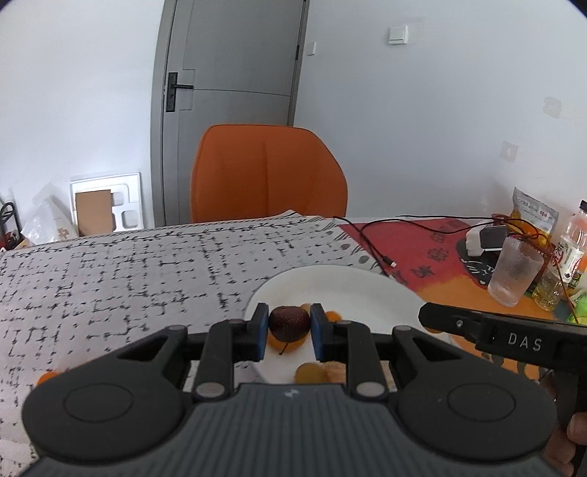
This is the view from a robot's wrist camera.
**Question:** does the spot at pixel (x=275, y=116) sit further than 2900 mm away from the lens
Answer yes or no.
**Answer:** No.

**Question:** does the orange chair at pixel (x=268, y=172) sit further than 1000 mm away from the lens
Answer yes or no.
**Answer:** No.

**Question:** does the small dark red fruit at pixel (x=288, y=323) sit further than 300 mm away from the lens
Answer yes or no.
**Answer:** No.

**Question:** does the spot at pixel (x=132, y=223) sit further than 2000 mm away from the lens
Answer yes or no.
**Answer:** No.

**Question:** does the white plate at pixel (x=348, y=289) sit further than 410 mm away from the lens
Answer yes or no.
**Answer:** No.

